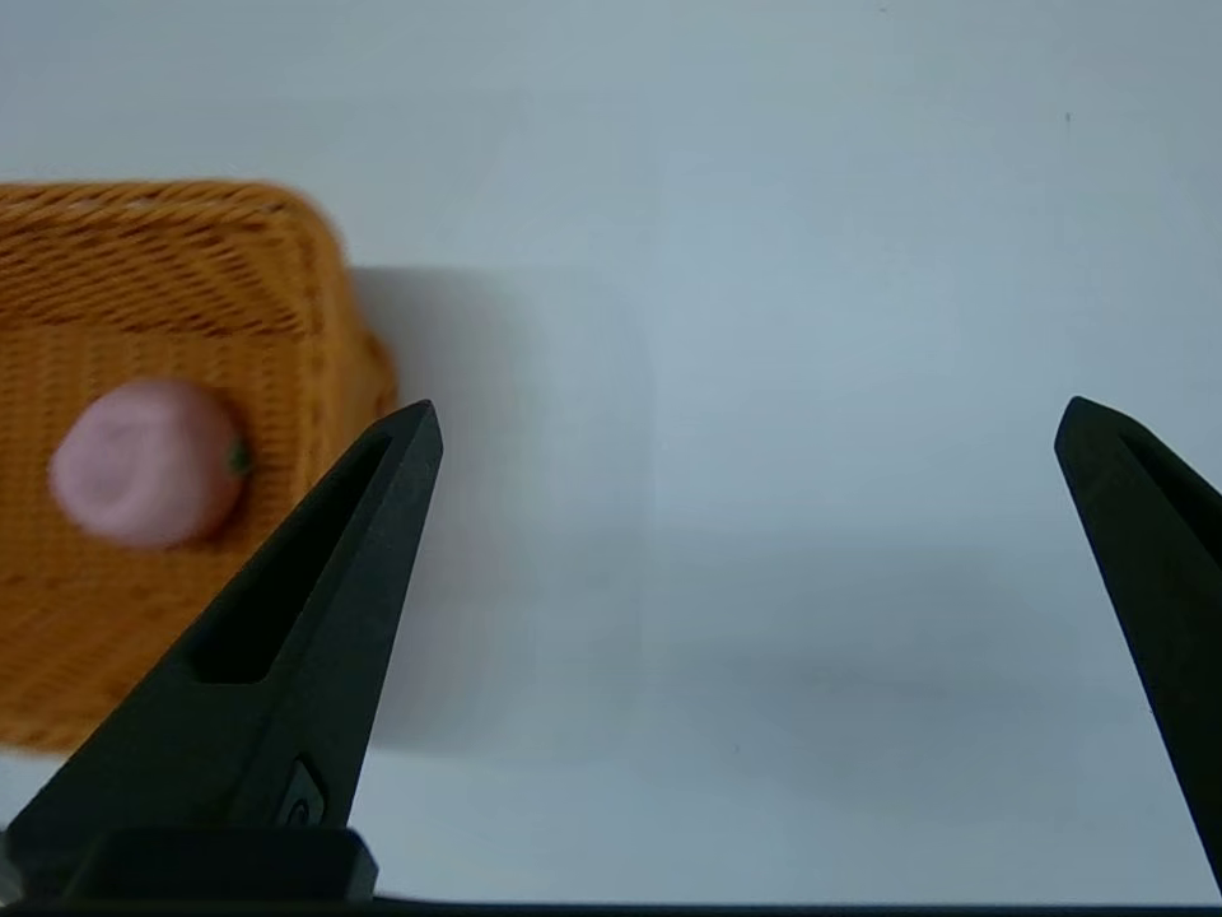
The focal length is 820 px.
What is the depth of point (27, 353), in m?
0.378
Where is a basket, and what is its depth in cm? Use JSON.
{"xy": [43, 291], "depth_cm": 33.9}
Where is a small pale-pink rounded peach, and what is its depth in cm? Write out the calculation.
Location: (145, 469)
Edge pixels: (101, 536), (209, 392)
Apparent size = sqrt((209 - 101)^2 + (536 - 392)^2) = 180 px
Actual size: about 6.9 cm
Distance = focal length * actual size / apparent size = 820 * 6.9 / 180 = 31.4 cm
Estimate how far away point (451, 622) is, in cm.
33.8
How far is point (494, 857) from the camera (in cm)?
33.2
